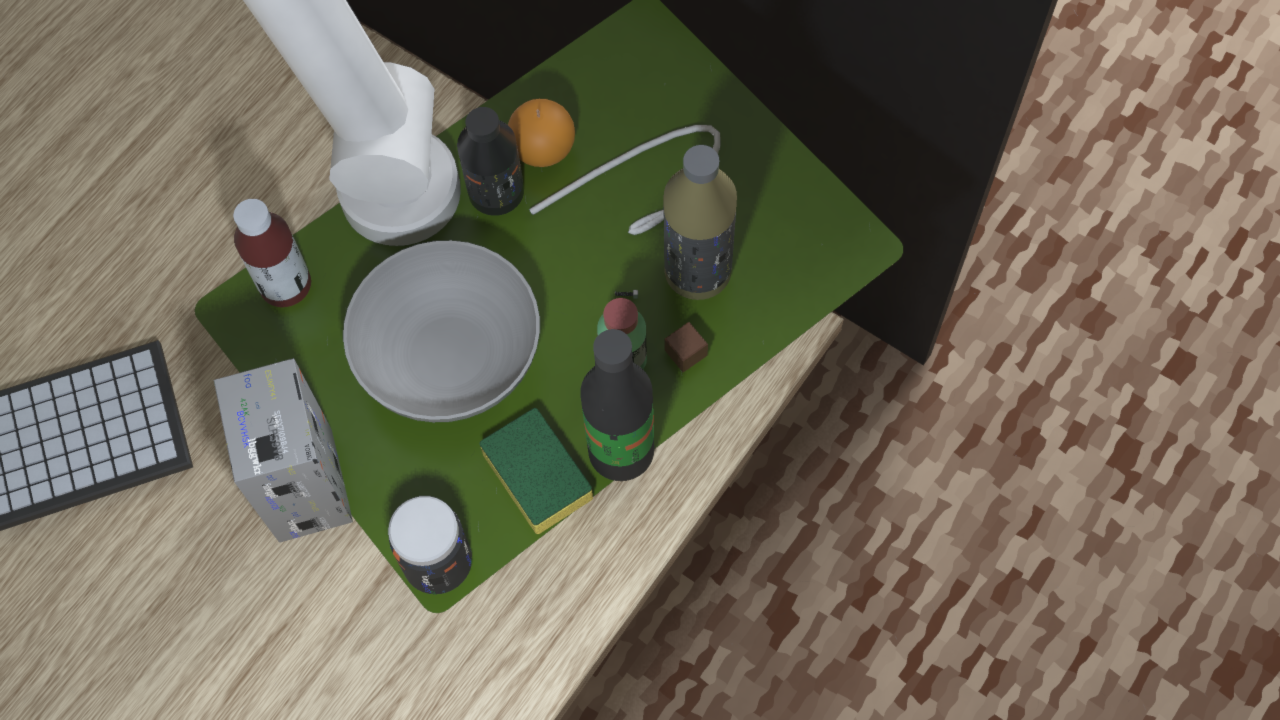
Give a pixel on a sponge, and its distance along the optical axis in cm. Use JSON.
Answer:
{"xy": [536, 470], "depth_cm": 145.2}

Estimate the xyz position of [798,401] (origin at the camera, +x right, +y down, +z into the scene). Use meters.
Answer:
(0.217, 0.057, 2.254)

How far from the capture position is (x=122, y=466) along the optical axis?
147.7cm

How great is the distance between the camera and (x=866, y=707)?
2.087 m

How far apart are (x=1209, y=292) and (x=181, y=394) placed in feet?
4.785

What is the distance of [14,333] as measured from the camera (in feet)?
5.086

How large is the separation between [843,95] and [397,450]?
68.2 cm

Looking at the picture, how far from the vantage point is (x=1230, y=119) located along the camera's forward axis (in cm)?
241.9

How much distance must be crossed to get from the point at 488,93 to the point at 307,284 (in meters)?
0.947

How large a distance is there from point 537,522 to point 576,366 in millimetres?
167

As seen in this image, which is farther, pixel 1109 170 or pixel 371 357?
pixel 1109 170

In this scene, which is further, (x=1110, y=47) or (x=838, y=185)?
(x=1110, y=47)

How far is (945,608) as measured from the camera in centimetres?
213.5

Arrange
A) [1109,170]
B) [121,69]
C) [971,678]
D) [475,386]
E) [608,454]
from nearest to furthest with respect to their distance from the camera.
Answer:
[608,454]
[475,386]
[121,69]
[971,678]
[1109,170]

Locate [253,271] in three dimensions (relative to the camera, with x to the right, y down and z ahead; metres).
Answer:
(-0.350, -0.080, 1.492)

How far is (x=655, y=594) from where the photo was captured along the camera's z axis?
84.65 inches

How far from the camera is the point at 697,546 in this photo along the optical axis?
2.175 metres

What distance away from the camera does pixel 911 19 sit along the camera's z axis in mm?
1653
